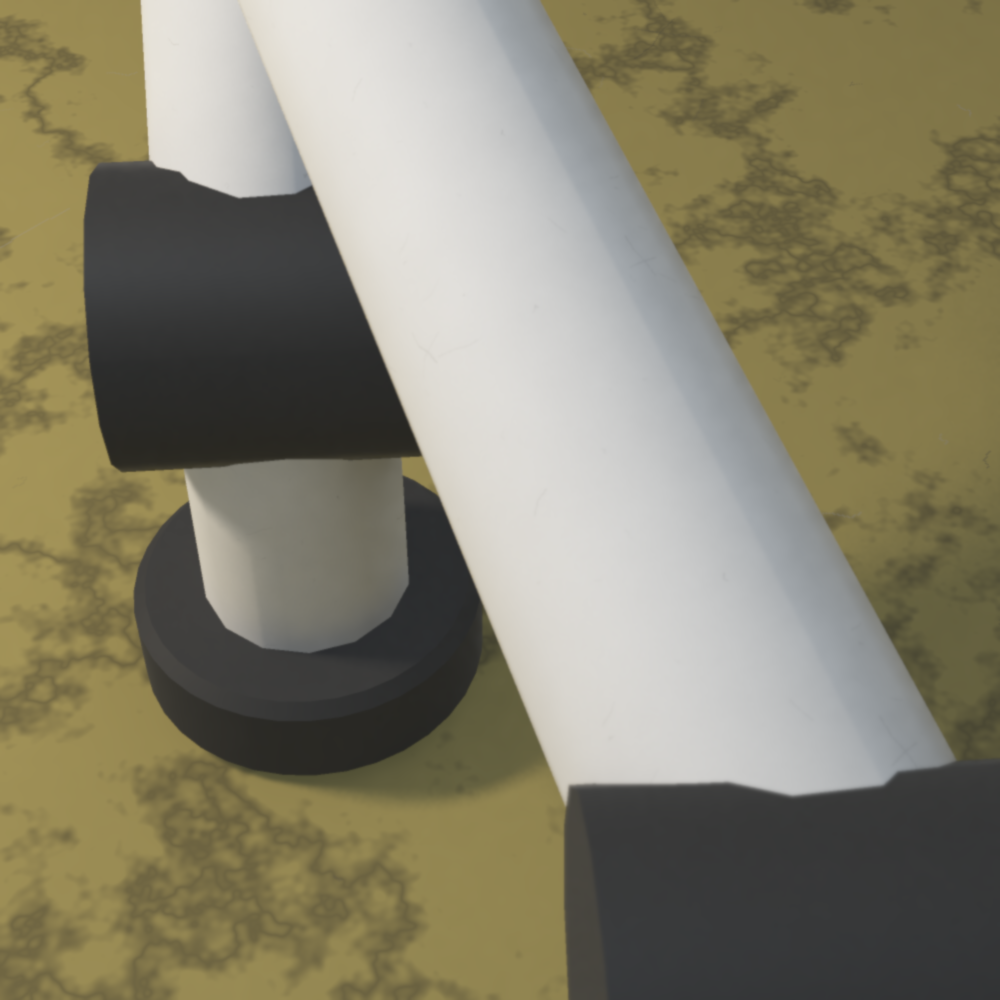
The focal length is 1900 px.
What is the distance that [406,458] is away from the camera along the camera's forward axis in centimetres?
67.0

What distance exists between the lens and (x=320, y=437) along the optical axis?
0.491m

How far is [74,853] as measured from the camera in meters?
0.558

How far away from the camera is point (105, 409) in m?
0.477

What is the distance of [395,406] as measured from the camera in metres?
0.482

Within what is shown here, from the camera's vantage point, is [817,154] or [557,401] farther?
[817,154]

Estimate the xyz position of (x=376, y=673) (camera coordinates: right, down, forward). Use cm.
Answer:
(-3.6, 5.1, 55.9)

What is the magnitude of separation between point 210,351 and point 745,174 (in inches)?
14.56

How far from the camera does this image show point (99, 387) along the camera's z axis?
1.552ft

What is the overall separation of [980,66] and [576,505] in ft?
1.906

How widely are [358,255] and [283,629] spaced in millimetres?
198

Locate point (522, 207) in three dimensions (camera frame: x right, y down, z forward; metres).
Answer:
(0.004, -0.055, 0.359)

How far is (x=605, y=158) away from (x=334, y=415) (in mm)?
131

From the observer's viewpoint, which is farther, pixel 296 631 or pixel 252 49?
pixel 296 631

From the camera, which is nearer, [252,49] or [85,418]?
[252,49]

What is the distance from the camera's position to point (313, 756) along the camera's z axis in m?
0.565

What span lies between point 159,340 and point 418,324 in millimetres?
128

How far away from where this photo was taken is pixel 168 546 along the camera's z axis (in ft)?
1.950

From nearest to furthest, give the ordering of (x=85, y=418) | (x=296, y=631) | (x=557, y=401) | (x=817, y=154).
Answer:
1. (x=557, y=401)
2. (x=296, y=631)
3. (x=85, y=418)
4. (x=817, y=154)

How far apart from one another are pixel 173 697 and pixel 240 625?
3.1 centimetres

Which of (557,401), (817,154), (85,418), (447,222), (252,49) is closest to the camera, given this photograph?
(557,401)

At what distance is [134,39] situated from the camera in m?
0.852

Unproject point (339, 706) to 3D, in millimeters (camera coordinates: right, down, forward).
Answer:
(-47, 60, 553)
